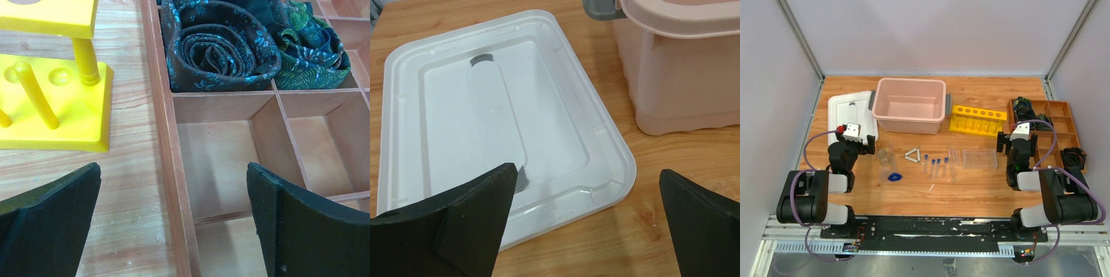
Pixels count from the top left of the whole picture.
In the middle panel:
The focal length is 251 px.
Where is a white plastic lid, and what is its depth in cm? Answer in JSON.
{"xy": [455, 115], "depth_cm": 27.5}
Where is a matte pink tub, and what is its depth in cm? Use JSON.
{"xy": [715, 69], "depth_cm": 15.9}
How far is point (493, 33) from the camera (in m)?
0.337
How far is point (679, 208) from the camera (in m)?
0.119
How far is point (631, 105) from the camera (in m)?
0.273
